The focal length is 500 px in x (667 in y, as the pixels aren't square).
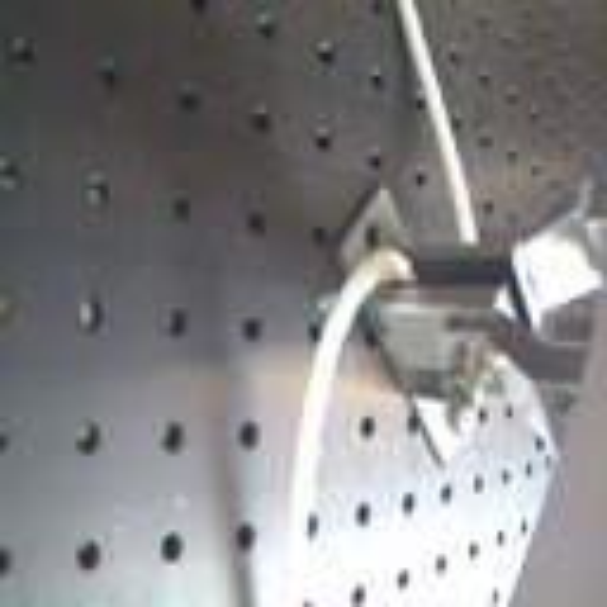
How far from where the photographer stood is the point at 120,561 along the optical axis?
0.127 meters

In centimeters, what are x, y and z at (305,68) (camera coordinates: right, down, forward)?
(0.2, -6.1, 16.6)

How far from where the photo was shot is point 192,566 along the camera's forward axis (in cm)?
13.9

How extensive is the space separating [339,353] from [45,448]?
99 millimetres

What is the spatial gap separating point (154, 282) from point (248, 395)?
0.130 ft

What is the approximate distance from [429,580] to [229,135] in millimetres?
160

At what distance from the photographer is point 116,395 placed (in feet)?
0.420

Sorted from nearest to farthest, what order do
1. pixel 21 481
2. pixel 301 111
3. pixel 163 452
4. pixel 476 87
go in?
pixel 21 481 → pixel 163 452 → pixel 301 111 → pixel 476 87

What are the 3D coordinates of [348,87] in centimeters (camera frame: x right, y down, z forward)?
(1.8, -6.0, 17.7)

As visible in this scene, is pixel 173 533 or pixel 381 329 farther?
pixel 381 329

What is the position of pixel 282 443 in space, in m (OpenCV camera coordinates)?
(-0.005, 0.034, 0.158)

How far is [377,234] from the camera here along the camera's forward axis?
7.20 inches

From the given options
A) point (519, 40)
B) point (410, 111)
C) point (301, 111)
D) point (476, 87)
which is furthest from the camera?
point (519, 40)

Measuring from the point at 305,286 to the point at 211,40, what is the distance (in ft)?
0.221

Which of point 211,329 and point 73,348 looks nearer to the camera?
point 73,348

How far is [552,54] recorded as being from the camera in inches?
10.96

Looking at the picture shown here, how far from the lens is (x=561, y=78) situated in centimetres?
28.5

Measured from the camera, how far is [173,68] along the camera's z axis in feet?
0.454

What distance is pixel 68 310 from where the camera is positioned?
4.77 inches

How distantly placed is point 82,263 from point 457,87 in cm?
17.4

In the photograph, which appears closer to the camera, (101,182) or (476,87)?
(101,182)

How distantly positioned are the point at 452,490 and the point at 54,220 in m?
0.178

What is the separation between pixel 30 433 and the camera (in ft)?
0.376
